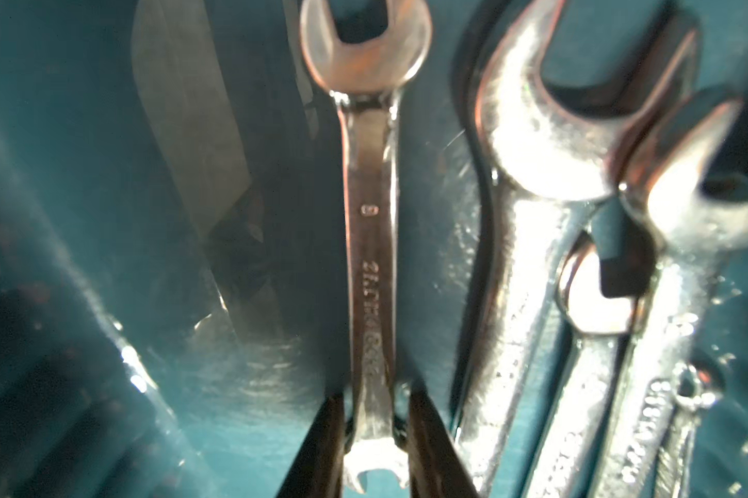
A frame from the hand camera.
Question: What is the current distance between the fingertips and the slim silver open-end wrench at x=369, y=209 (centimetres)?
Answer: about 6.0 cm

